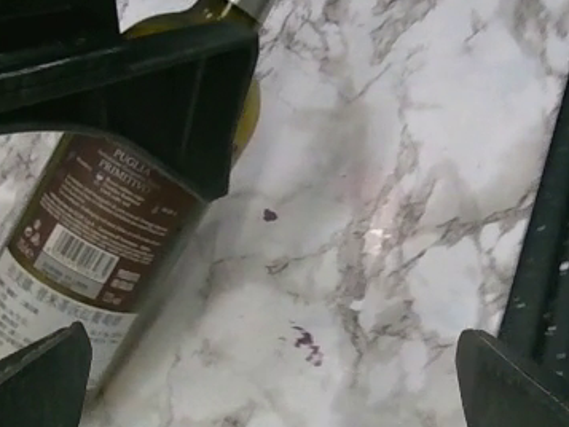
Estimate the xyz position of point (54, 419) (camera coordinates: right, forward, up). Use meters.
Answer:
(-0.047, 0.127, -0.043)

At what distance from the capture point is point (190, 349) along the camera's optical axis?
13.43 inches

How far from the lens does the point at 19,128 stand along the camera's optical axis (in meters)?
0.185

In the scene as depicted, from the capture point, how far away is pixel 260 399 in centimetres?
32.0

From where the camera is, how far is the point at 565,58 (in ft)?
1.240

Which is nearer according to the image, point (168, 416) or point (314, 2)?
point (168, 416)

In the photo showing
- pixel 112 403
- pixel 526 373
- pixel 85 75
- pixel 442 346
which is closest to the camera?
pixel 526 373

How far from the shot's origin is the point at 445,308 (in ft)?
1.057

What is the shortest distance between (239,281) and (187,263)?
0.115 ft

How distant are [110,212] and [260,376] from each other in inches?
4.77

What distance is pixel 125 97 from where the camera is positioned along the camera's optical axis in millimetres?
216

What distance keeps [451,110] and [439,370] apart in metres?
0.158

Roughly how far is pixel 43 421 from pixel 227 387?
0.212m

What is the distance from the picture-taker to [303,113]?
15.70 inches

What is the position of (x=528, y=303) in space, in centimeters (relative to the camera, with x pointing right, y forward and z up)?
(12.6, 31.5, -4.6)

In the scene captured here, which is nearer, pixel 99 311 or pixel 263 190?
pixel 99 311

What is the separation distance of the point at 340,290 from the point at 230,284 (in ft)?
0.207

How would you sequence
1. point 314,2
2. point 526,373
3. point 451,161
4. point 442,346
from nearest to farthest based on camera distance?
point 526,373
point 442,346
point 451,161
point 314,2

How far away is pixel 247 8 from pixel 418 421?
0.206 meters

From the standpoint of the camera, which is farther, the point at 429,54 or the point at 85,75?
the point at 429,54

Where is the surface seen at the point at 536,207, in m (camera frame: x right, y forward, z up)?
(0.137, 0.338, 0.003)

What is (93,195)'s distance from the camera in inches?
10.44

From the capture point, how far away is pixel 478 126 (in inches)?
14.51
